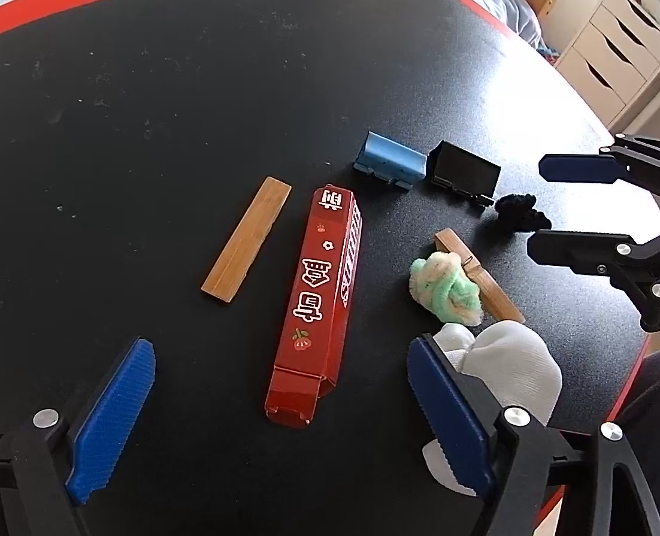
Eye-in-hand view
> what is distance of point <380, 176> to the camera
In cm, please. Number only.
17.6
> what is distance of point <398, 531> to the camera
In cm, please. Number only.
11.5
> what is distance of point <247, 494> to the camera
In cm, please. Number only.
10.8
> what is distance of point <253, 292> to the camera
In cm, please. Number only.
13.9
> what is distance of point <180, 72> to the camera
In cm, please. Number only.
17.8
